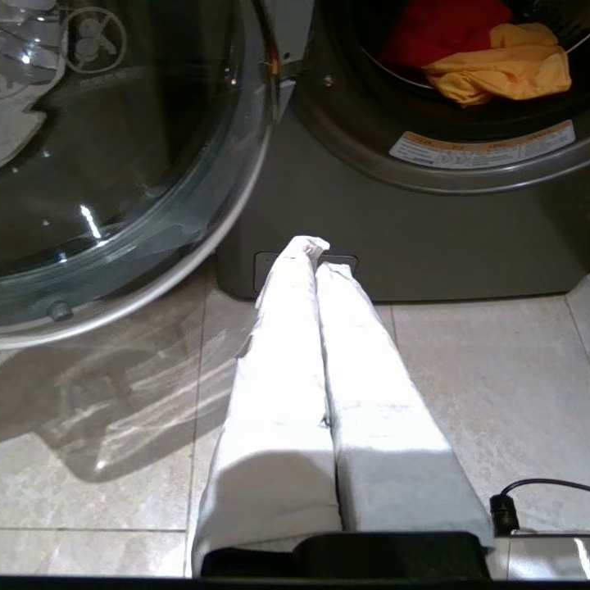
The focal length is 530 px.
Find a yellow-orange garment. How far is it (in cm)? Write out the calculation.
Position in the image: (520, 70)
Edge pixels: (426, 76), (565, 53)
Size in pixels = √((565 − 426)² + (76 − 53)²) = 141 px
Physical size ≈ 17.8 cm
Depth = focal length × physical size / size in pixels = 530 × 17.8 / 141 = 66.9 cm
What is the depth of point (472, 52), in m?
0.71
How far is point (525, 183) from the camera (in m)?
0.73
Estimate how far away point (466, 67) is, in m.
0.71
